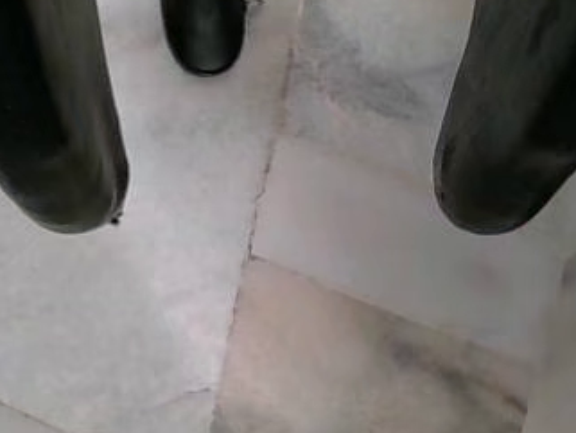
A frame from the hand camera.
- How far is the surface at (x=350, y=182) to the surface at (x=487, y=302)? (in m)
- 0.179 meters
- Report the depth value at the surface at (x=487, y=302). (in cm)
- 68.2 centimeters
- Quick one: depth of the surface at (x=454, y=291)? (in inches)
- 26.7 inches
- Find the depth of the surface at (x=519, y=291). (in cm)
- 68.4 centimeters
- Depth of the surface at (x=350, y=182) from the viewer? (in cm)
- 65.3 centimeters
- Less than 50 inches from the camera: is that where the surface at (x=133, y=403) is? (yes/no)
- Yes
